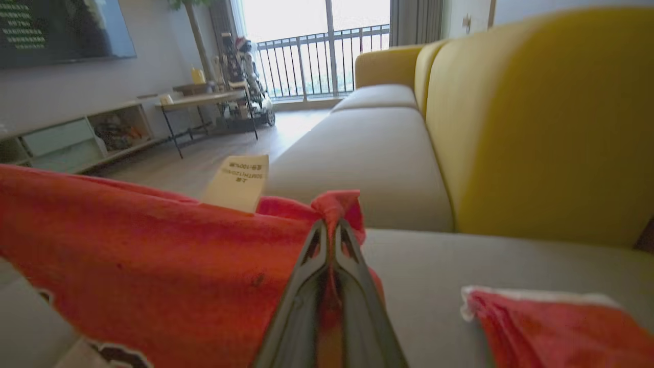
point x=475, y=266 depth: 0.32m
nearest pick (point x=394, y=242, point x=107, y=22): point x=394, y=242
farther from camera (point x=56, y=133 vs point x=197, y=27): point x=197, y=27
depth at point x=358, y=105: 1.58m
